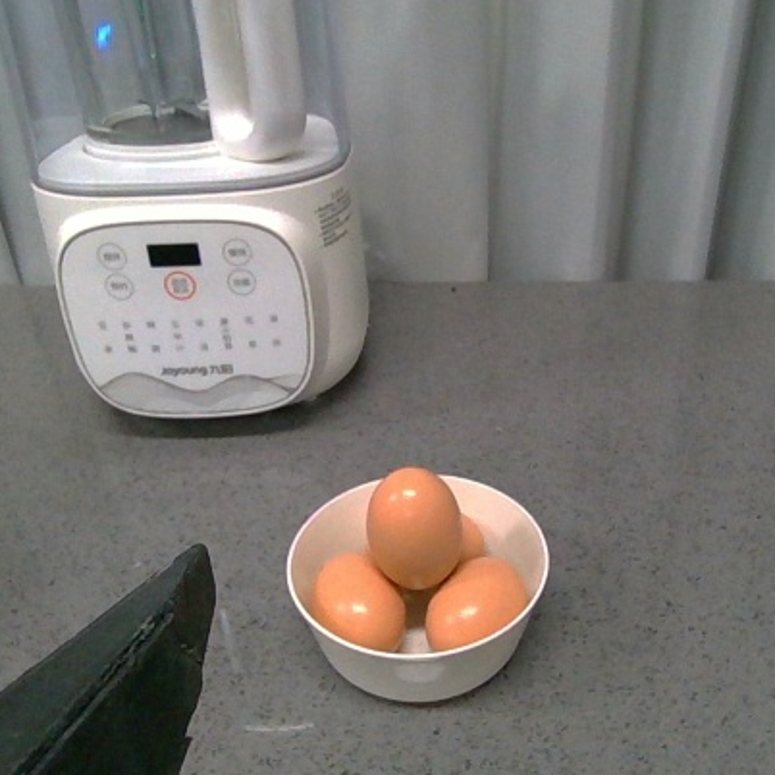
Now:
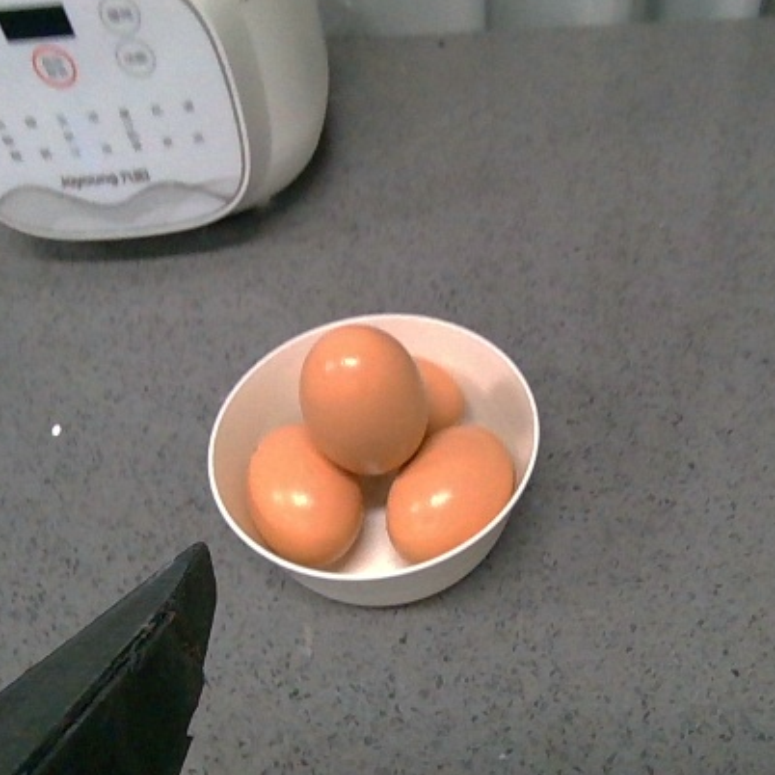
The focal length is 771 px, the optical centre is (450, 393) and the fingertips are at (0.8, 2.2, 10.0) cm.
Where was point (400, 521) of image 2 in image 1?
[438, 622]
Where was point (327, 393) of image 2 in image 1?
[388, 517]
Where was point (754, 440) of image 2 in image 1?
[718, 585]
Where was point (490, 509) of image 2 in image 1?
[510, 613]
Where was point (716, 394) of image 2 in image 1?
[685, 551]
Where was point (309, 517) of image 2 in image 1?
[363, 613]
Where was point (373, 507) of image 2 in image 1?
[412, 626]
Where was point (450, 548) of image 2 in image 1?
[476, 639]
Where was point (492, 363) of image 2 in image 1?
[510, 512]
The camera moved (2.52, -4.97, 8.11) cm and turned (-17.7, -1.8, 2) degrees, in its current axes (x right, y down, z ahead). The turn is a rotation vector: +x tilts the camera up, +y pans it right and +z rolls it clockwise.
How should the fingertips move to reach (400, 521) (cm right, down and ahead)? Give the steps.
In image 1: (438, 622)
Lens distortion: small
Corrected for the turn = (438, 622) rotated by (17.7, 1.8, -2) degrees = (466, 377)
Parallax in y = 377 - 521 = -144 px
Pixels from centre = 377 - 393 = -16 px
Depth = (focal length * move down - pixels from centre * move ahead) / parallax = (771 * (-4.97) - (-16) * 8.11) / (-144) = (-3831.87 - (-129.76)) / (-144) = -3702.11 / (-144) = 25.7 cm
Right of the camera = (x - centre x) * depth / focal length = (400 - 450) * 25.7 / 771 = -1.7 cm
Down from the camera = (y - centre y) * depth / focal length = (521 - 393) * 25.7 / 771 = 4.3 cm
From the fingertips = (right, down, depth) - fingertips = (-1.7, 4.3, 25.7) - (0.8, 2.2, 10.0) = (-2.5, 2.1, 15.7) cm
Between the fingers? no
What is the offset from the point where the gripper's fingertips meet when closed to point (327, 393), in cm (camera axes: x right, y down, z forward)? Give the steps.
In image 1: (388, 517)
Lens distortion: small
Corrected for the turn = (388, 517) rotated by (17.7, 1.8, -2) degrees = (413, 279)
Parallax in y = 279 - 393 = -114 px
Pixels from centre = 279 - 393 = -114 px
Depth = (focal length * move down - pixels from centre * move ahead) / parallax = (771 * (-4.97) - (-114) * 8.11) / (-114) = (-3831.87 - (-924.54)) / (-114) = -2907.33 / (-114) = 25.5 cm
Right of the camera = (x - centre x) * depth / focal length = (327 - 450) * 25.5 / 771 = -4.1 cm
Down from the camera = (y - centre y) * depth / focal length = (393 - 393) * 25.5 / 771 = 0.0 cm
From the fingertips = (right, down, depth) - fingertips = (-4.1, 0.0, 25.5) - (0.8, 2.2, 10.0) = (-4.9, -2.2, 15.5) cm
Between the fingers? no
